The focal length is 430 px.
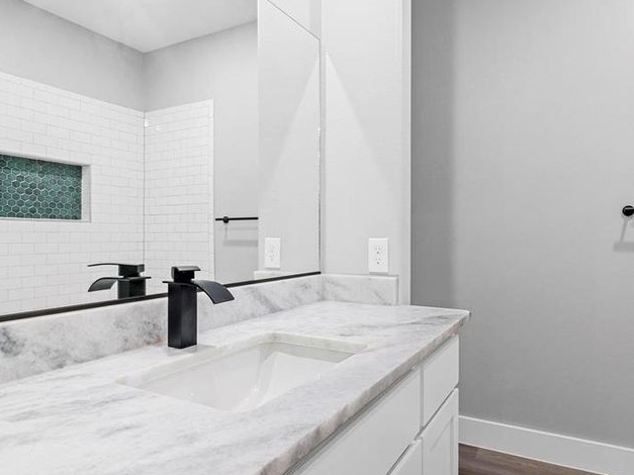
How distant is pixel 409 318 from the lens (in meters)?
1.24

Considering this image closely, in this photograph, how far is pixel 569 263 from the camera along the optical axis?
193cm

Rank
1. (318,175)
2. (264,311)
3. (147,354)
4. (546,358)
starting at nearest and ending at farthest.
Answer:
(147,354) < (264,311) < (318,175) < (546,358)

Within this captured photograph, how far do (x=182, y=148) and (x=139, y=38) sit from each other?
0.26m

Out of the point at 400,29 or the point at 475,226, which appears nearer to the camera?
the point at 400,29

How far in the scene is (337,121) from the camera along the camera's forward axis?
1.67 m

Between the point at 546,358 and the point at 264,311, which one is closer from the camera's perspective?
the point at 264,311

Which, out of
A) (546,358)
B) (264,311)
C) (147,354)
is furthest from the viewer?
(546,358)

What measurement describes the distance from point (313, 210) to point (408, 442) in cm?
95

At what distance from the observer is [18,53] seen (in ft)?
2.79

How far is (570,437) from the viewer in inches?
75.2

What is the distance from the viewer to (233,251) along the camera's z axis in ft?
4.22

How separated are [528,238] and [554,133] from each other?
510 millimetres

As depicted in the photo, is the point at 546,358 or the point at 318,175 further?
the point at 546,358

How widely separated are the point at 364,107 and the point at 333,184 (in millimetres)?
306

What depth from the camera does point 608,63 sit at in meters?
1.85

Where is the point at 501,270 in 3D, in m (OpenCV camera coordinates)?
(0.94, 0.17, 2.11)

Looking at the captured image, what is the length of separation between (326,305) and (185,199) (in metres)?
0.63

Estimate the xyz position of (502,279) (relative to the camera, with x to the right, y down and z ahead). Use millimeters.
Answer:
(941, 213, 2104)

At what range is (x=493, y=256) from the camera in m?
2.12

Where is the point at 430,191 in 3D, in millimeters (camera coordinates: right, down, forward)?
(621, -249, 2310)

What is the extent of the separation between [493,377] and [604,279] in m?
0.72

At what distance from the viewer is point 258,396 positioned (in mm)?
1039
